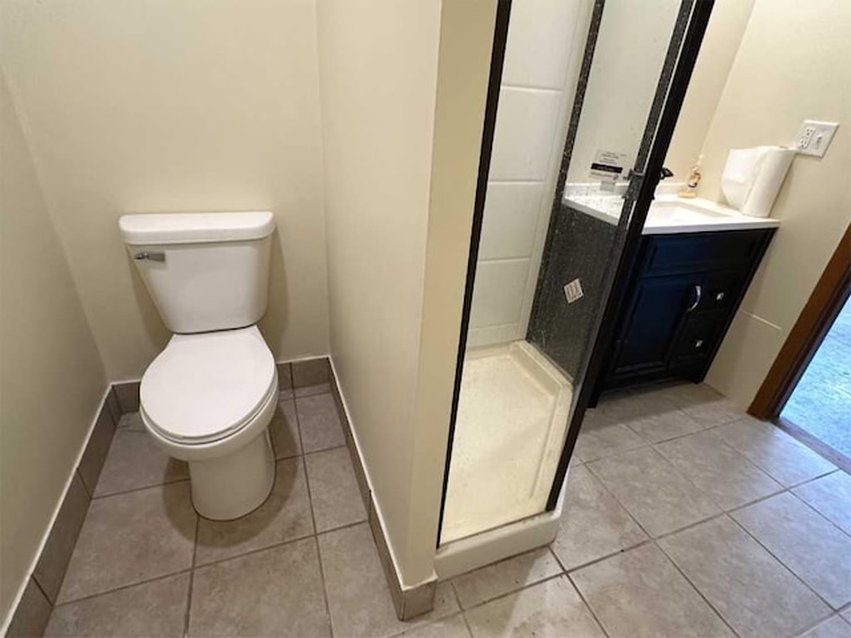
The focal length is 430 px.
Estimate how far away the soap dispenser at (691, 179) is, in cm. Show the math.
Opposite edges: (703, 155), (679, 196)
Physical size: about 23.6 cm
Apparent size = sqrt((703 - 679)^2 + (196 - 155)^2) = 48 px
Depth = focal length * physical size / apparent size = 430 * 23.6 / 48 = 211.4 cm
